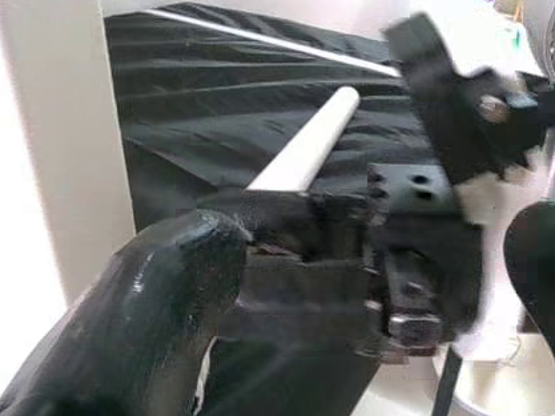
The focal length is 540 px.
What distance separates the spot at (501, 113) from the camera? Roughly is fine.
around 14 cm
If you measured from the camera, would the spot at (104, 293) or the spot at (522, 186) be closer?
the spot at (104, 293)
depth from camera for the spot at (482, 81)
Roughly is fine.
around 14 cm
